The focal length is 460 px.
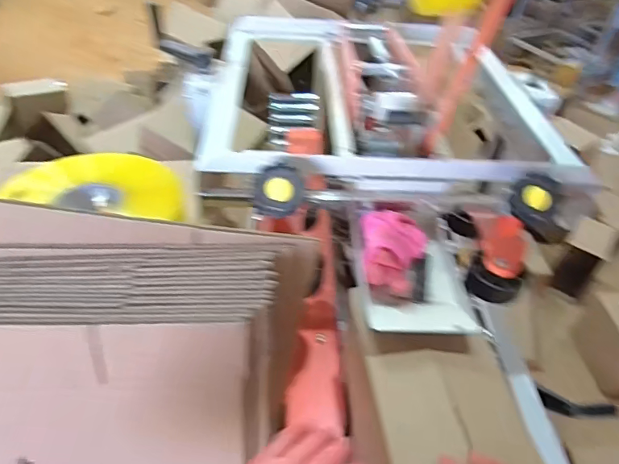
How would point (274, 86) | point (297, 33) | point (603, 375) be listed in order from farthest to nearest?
point (603, 375)
point (274, 86)
point (297, 33)

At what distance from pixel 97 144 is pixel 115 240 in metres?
1.07

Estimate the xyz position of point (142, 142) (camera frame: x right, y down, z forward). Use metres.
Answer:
(-0.476, -0.254, 1.322)

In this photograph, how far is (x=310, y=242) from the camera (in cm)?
54.5

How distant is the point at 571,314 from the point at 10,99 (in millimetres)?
3122

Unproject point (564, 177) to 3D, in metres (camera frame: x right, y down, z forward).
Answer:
(0.353, -0.075, 0.643)

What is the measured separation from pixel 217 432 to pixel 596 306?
7.688 ft

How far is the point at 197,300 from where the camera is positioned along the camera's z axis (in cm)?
46.9

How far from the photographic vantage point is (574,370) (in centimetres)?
241.3

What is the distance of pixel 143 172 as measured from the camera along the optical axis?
0.66 m

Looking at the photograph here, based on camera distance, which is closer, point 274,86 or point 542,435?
point 542,435

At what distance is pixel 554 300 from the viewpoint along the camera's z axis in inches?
97.64

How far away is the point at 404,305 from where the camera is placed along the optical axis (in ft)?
1.81

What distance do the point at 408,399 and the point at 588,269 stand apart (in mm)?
2324

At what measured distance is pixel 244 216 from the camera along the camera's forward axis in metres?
0.71

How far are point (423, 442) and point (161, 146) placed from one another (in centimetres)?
110.5

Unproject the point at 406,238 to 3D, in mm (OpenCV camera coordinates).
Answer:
(122, 9, 582)

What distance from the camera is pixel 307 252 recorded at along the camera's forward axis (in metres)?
0.54

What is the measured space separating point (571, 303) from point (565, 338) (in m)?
0.19

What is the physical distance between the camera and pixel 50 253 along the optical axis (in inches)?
20.07

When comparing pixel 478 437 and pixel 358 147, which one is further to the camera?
pixel 358 147

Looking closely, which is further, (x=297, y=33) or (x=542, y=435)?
(x=297, y=33)

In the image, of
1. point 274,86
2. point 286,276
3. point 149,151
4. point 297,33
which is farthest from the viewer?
point 274,86
